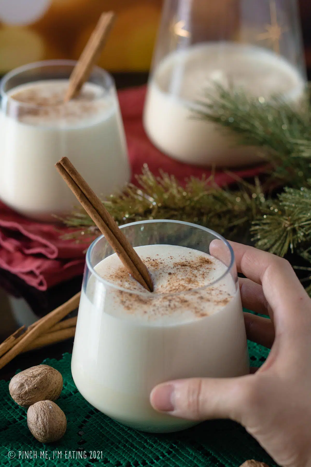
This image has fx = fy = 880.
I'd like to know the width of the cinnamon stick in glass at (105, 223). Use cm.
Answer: 0.8 centimeters
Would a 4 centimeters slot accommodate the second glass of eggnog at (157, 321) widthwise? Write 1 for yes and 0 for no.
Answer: 0
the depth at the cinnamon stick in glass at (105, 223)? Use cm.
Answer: 42.9 centimeters
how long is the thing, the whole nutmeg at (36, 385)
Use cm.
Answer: 2.8 centimeters
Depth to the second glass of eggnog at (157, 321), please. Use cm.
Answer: 39.6 centimeters
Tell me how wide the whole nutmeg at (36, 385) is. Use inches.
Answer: 0.7 inches
